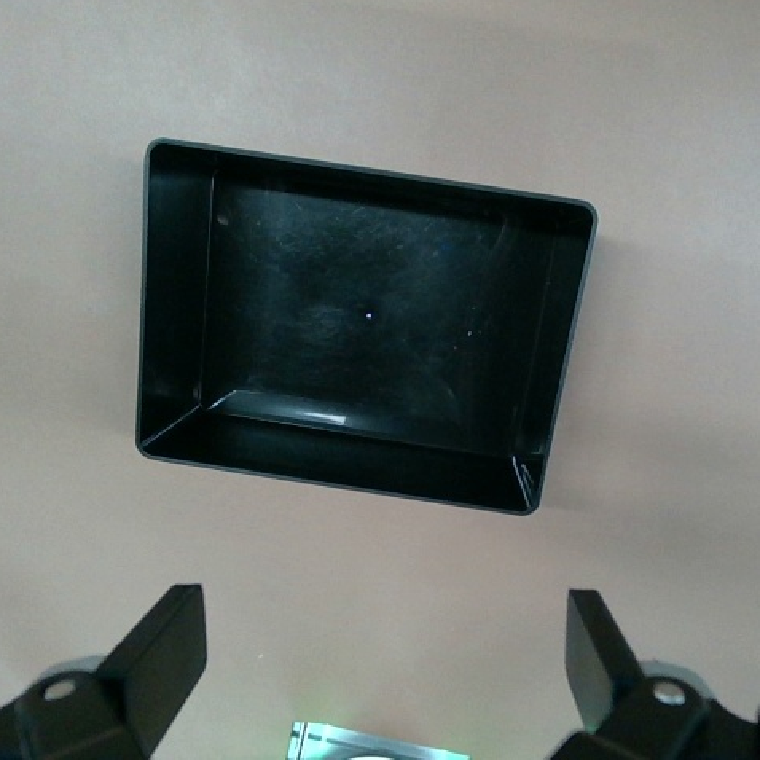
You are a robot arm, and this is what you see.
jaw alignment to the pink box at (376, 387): not in view
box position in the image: (174, 314)
